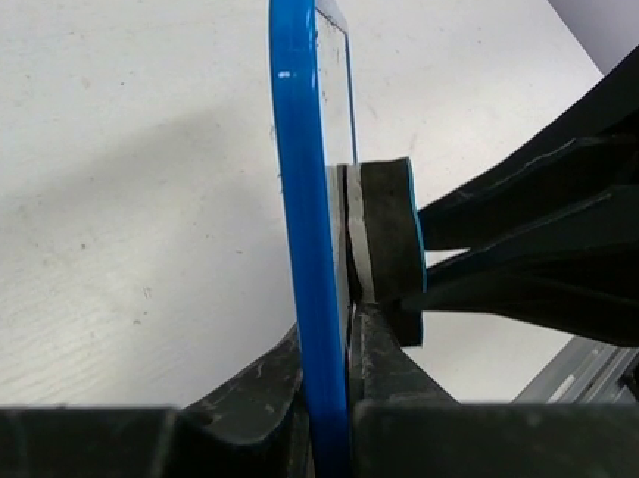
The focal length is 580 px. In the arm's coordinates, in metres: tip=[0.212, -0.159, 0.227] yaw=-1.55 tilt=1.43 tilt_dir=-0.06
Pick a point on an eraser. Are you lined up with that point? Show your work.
Eraser: at (387, 239)
Where the gripper would land if lowered vertically: (163, 453)
Offset right in the picture ≈ 0.002 m
Offset up in the picture ≈ 0.016 m
Picture right, in the arm's axes = (cos(yaw), sin(yaw)) = (cos(-1.55), sin(-1.55)) = (0.021, -1.000)
Picture up, in the arm's axes = (-sin(yaw), cos(yaw)) = (1.000, 0.021)
Move = offset right · picture right + offset up · picture up = 0.002 · (0.021, -1.000) + 0.016 · (1.000, 0.021) = (0.016, -0.002) m
Target = tip + move = (0.212, -0.159) + (0.016, -0.002) = (0.228, -0.161) m
Distance to move = √(0.016² + (-0.002)²) = 0.016 m
Lined up (within 0.02 m)? 0.016 < 0.02, so yes
